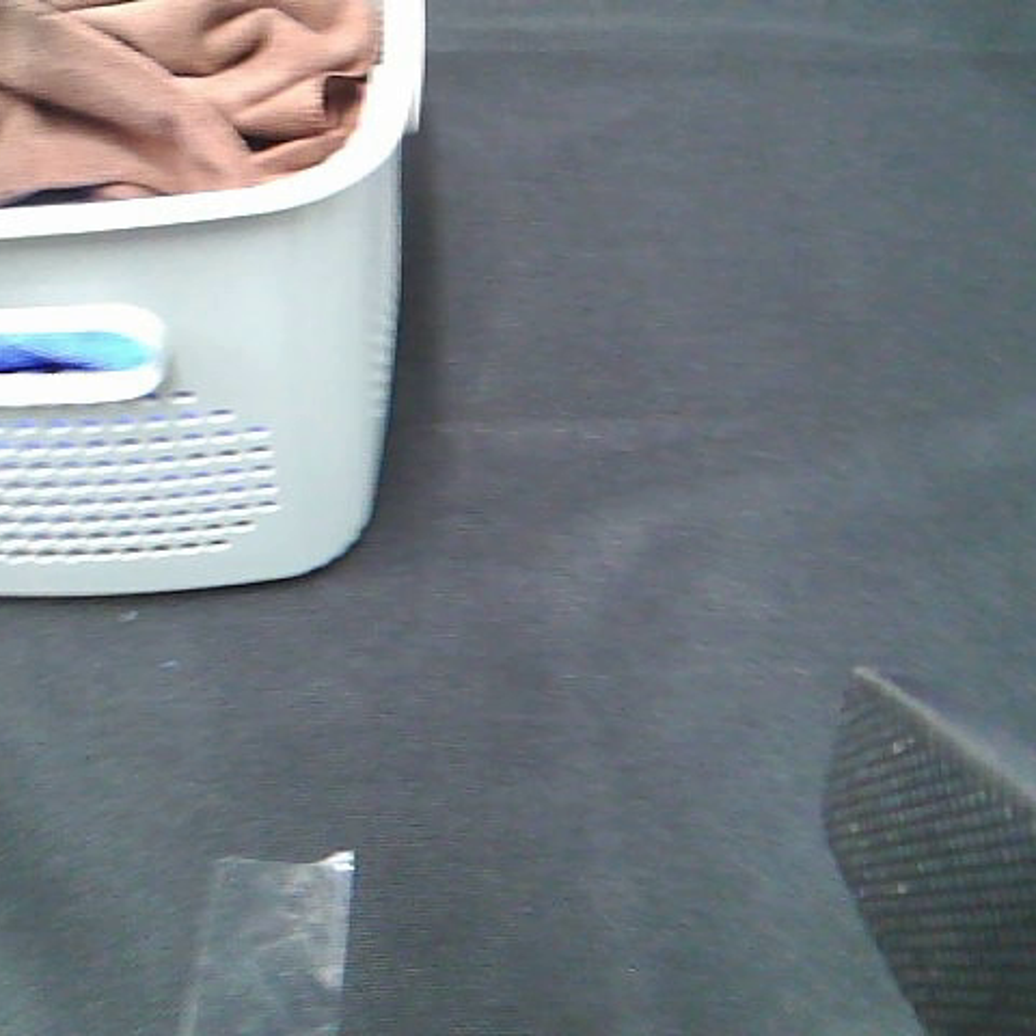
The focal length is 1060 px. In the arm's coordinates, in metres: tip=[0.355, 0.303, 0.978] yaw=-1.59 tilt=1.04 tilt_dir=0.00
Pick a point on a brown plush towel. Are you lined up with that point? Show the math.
Brown plush towel: pixel (137, 87)
Going straight down, the gripper lands: below the picture
Error right in the picture ~ -0.116 m
Error up in the picture ~ 0.355 m
Picture right, in the arm's axes = (cos(yaw), sin(yaw)) = (cos(-1.59), sin(-1.59)) = (-0.019, -1.000)
Picture up, in the arm's axes = (-sin(yaw), cos(yaw)) = (1.000, -0.019)
Move = error right * picture right + error up * picture up = -0.116 * (-0.019, -1.000) + 0.355 * (1.000, -0.019) = (0.357, 0.109) m
New position = tip + move = (0.355, 0.303) + (0.357, 0.109) = (0.712, 0.412) m
Length of the move = sqrt(0.357**2 + 0.109**2) = 0.373 m
Lined up (within 0.02 m)? 0.373 >= 0.02, so no
